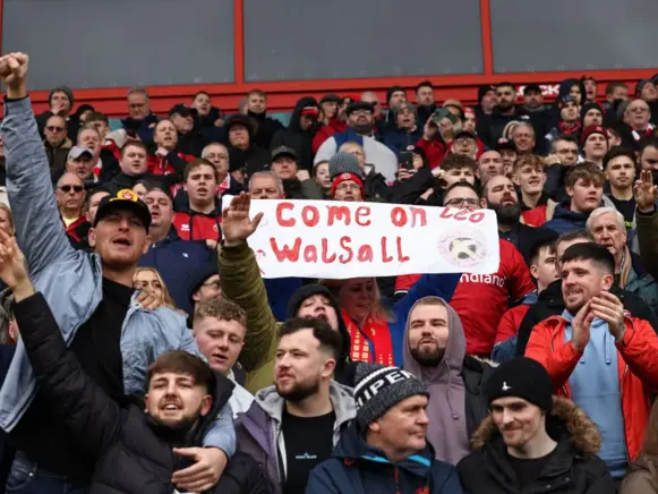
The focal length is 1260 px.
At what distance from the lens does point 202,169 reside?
10251mm

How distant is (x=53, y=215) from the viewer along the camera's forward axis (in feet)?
17.7

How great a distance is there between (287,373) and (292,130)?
27.3 feet

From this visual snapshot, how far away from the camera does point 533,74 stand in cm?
1698

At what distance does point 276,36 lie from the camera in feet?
56.4

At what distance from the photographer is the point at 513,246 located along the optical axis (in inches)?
353

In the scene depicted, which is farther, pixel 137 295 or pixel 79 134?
pixel 79 134

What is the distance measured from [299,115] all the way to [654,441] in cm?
902

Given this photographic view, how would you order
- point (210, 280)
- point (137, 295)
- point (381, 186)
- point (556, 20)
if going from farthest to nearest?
point (556, 20), point (381, 186), point (210, 280), point (137, 295)

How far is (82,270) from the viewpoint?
5.48 meters

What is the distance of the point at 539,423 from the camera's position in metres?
5.82

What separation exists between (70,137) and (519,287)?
7.21 metres

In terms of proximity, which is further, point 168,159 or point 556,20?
point 556,20

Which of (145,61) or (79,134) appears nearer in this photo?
(79,134)

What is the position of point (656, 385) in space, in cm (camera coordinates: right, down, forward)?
(170, 72, 654)

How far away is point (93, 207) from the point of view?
9531 mm

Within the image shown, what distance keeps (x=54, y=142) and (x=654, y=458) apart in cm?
914

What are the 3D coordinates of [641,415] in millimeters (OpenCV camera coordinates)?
(1624, 874, 6545)

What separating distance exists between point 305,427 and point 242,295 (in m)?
1.10

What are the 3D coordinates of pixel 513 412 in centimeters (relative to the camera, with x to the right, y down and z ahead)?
(85, 76, 580)

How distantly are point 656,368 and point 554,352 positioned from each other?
52 centimetres

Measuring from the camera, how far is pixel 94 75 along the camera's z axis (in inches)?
673

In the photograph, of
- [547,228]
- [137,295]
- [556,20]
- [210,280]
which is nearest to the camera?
[137,295]
